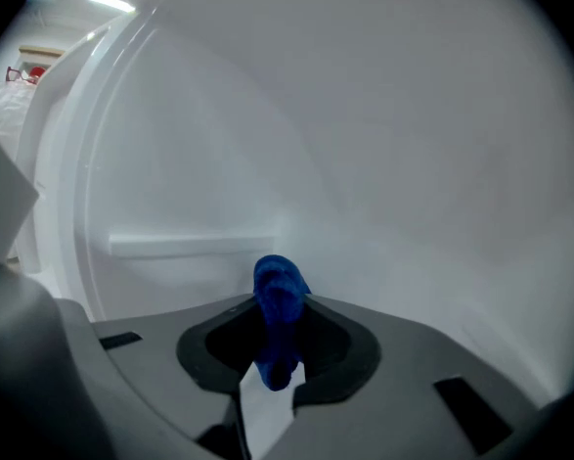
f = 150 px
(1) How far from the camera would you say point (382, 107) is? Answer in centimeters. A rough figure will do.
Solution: I'd estimate 9 centimeters.
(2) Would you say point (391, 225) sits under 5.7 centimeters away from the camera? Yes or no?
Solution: no
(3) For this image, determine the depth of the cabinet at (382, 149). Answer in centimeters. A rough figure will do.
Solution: Looks like 10 centimeters.
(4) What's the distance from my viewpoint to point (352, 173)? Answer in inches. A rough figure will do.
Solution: That's 5 inches.
